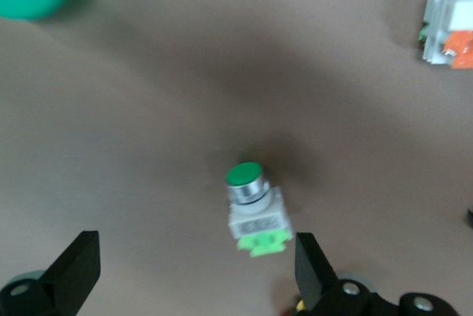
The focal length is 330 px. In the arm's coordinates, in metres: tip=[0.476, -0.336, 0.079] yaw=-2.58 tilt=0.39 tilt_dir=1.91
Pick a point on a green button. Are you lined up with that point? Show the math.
Green button: at (248, 172)
Where the gripper would land: (214, 152)
Offset right in the image ≈ 0.024 m
Offset up in the image ≈ -0.007 m
Image right, in the arm's axes = (cos(yaw), sin(yaw)) = (cos(-2.58), sin(-2.58)) = (-0.846, -0.533)
Image up, in the arm's axes = (-sin(yaw), cos(yaw)) = (0.533, -0.846)
Move = offset right · image right + offset up · image up = 0.024 · (-0.846, -0.533) + (-0.007) · (0.533, -0.846) = (-0.024, -0.007) m
Target = tip + move = (0.476, -0.336) + (-0.024, -0.007) = (0.452, -0.343) m
Length of the move = √((-0.024)² + (-0.007)²) = 0.025 m
Lined up (within 0.02 m)? 0.025 ≥ 0.02, so no
